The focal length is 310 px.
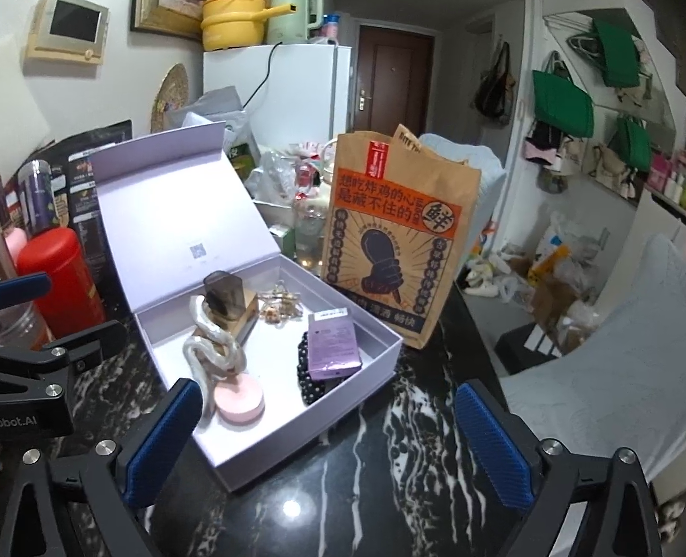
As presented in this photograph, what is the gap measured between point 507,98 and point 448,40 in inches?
66.55

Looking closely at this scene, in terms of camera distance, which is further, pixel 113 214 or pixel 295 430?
pixel 113 214

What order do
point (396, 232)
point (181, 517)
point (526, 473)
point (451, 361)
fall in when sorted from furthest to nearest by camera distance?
point (451, 361), point (396, 232), point (181, 517), point (526, 473)

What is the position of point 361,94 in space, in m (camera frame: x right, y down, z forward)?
(0.251, -2.251, 3.302)

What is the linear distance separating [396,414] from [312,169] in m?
0.623

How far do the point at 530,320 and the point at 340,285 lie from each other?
5.395 ft

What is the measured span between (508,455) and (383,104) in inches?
156.34

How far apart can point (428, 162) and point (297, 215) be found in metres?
0.256

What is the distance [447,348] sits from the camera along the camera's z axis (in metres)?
0.386

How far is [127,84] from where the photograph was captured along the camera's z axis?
1.791 feet

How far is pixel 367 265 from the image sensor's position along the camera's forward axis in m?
0.360

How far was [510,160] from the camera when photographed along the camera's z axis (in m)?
1.635

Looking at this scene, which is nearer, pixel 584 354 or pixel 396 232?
pixel 396 232

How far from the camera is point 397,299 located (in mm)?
358

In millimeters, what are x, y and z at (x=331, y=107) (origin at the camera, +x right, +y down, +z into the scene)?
(-34, -579, 930)

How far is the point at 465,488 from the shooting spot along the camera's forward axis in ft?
0.746

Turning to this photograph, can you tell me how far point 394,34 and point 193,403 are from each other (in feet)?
13.458

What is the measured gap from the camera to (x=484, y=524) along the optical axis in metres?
0.193

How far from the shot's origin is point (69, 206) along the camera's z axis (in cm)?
32.5

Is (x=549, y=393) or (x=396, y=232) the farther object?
(x=549, y=393)

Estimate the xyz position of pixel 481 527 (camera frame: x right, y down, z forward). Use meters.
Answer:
(0.129, 0.222, 0.191)

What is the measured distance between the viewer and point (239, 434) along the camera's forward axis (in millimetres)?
259

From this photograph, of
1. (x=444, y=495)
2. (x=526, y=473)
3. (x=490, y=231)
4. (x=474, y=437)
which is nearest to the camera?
(x=526, y=473)
